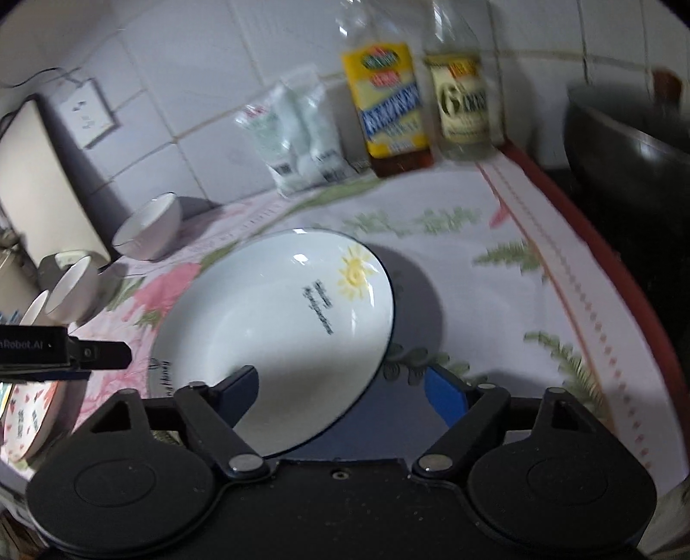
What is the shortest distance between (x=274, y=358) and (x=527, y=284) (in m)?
0.19

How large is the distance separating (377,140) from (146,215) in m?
0.36

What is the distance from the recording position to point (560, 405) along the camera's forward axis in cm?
7.5

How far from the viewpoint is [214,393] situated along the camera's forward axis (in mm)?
97

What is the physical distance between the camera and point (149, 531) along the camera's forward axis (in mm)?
33

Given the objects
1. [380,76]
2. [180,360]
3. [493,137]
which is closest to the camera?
[180,360]

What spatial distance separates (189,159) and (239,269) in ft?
0.89

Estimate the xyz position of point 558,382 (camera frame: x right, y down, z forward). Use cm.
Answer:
(13.4, 5.2, 16.0)

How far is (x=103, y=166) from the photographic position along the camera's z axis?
1.256 feet

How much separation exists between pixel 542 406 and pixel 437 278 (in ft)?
0.58

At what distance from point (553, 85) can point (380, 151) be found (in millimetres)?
278

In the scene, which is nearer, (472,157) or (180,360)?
(180,360)

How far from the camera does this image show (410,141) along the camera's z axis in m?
0.33

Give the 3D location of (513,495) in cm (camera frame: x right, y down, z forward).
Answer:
(3.1, 3.5, 4.3)

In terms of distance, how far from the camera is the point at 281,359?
21.8 centimetres

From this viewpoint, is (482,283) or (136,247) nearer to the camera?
(482,283)

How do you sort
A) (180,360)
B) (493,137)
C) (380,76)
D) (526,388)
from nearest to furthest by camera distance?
(526,388) < (180,360) < (380,76) < (493,137)

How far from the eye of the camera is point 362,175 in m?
0.38

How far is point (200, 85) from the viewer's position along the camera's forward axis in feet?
1.04

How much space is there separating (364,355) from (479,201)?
0.676 feet

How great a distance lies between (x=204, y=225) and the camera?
426 millimetres

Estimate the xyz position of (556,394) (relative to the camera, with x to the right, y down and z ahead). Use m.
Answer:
(0.067, 0.030, 0.080)

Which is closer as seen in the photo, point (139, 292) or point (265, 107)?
point (265, 107)
